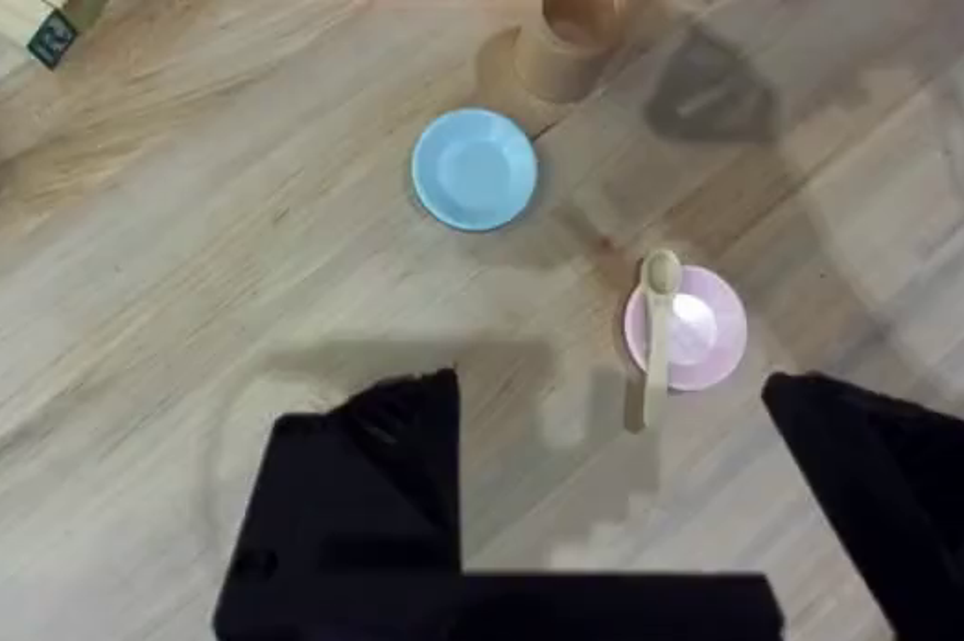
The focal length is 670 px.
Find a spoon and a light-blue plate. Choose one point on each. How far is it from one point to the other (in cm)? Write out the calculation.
Spoon: at (660, 273), depth ~ 42.4 cm
Light-blue plate: at (472, 153), depth ~ 43.1 cm
Offset in the image plane ~ 14.2 cm
Depth offset = 43.1 - 42.4 = 0.7 cm
Distance = sqrt(offset in the image plane**2 + depth offset**2) = sqrt(14.2**2 + 0.7**2) = 14.2 cm
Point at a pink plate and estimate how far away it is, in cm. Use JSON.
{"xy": [710, 325], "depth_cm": 42.9}
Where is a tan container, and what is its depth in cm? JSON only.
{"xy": [570, 39], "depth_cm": 40.7}
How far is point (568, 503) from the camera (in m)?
0.413
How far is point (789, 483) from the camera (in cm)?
42.7
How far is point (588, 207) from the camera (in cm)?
43.8
